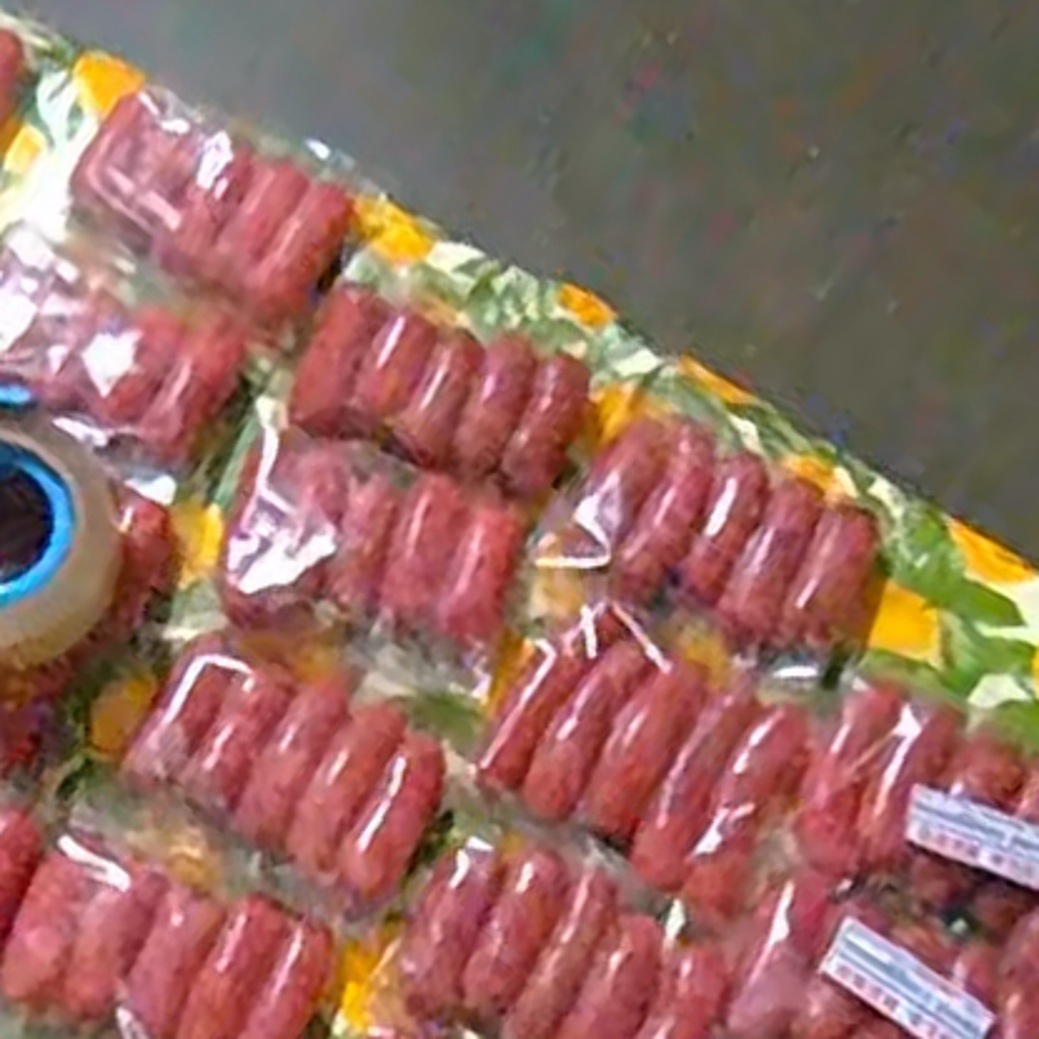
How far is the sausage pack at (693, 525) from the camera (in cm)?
76.0
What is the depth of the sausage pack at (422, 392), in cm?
78.0
